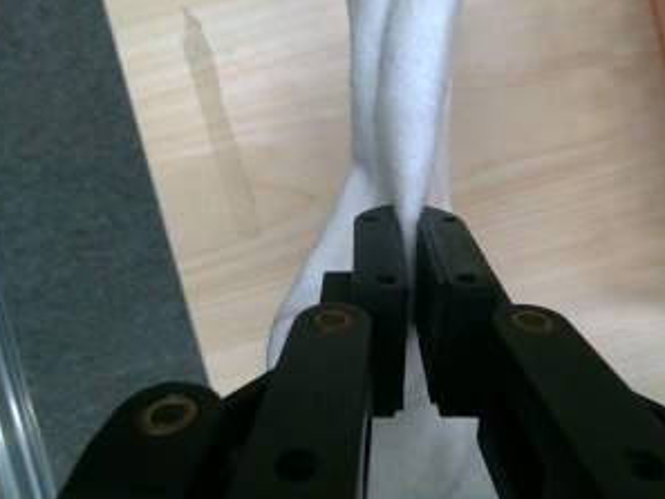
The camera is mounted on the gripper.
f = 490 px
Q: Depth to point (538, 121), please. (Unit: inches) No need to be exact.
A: Approx. 7 in
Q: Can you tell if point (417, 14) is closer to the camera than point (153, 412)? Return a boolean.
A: False
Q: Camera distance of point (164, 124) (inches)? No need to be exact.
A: Approx. 8 in
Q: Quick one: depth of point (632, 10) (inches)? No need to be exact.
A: Approx. 7 in
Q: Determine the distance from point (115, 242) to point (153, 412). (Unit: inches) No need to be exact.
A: Approx. 36 in
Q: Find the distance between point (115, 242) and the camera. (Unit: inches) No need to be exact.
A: Approx. 35 in
